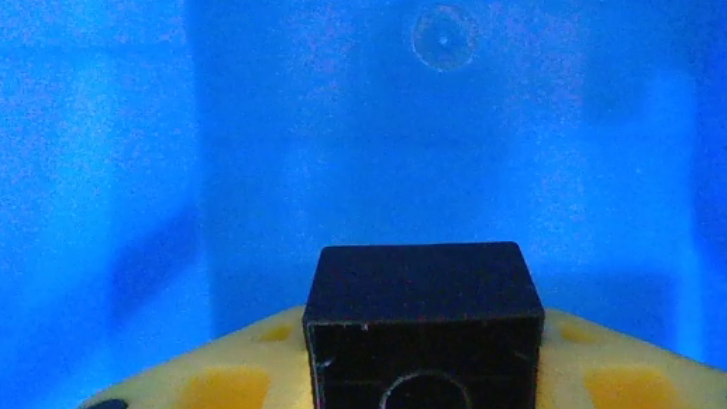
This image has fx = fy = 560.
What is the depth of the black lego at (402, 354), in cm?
7.3
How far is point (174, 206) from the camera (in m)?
0.13
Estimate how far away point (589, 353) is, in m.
0.07
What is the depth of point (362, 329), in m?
0.07
